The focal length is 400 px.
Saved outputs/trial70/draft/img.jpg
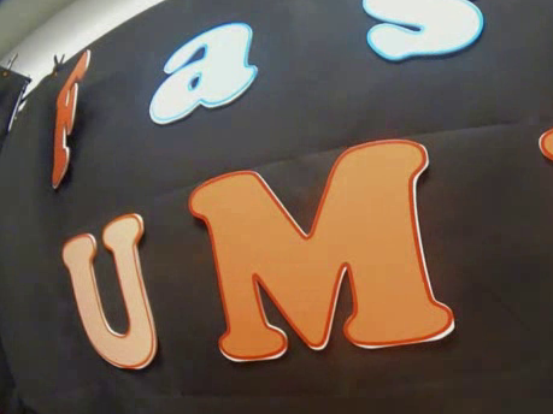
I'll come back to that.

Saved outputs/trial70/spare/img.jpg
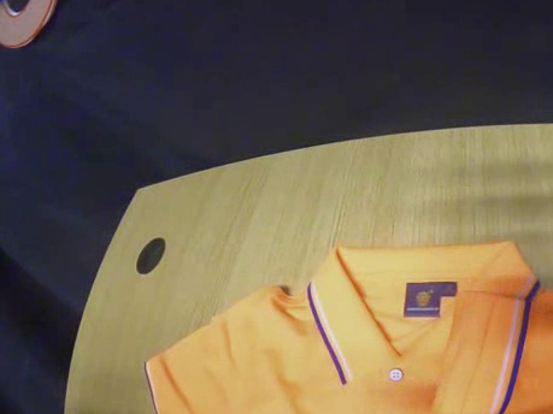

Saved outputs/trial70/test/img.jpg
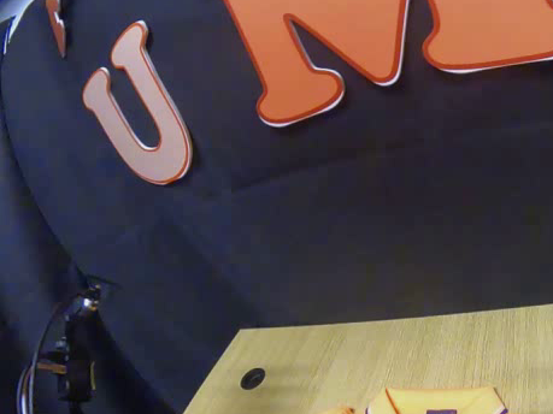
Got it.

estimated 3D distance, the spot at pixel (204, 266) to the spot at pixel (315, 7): 58.6 centimetres
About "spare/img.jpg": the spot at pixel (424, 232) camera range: 31.1 centimetres
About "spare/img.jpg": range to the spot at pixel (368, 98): 36.8 centimetres
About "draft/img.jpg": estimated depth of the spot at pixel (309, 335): 53.3 centimetres
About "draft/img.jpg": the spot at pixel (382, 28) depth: 56.6 centimetres
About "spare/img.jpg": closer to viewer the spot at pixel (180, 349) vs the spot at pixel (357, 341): The spot at pixel (357, 341)
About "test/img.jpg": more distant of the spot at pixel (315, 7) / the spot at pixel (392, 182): The spot at pixel (392, 182)
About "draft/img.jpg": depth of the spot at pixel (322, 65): 59.2 centimetres
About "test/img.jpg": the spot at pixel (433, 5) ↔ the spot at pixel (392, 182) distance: 23.8 centimetres
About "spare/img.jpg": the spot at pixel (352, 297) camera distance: 29.9 centimetres
